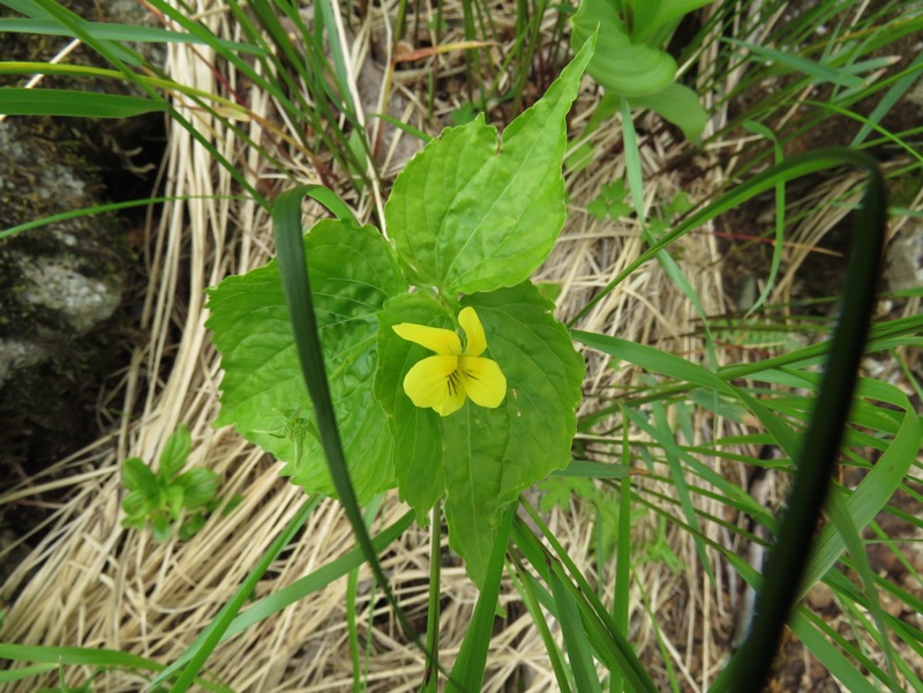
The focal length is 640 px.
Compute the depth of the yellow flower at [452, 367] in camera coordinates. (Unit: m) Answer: About 0.108 m.
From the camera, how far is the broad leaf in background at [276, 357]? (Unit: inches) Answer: 4.9 in or so.
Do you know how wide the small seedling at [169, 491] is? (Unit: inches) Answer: Around 1.1 in, I'd say.
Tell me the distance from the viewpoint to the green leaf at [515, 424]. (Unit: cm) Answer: 12.0 cm or so.
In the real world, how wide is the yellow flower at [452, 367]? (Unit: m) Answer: Probably around 0.022 m.
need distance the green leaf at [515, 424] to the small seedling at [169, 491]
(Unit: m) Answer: Roughly 0.106 m.
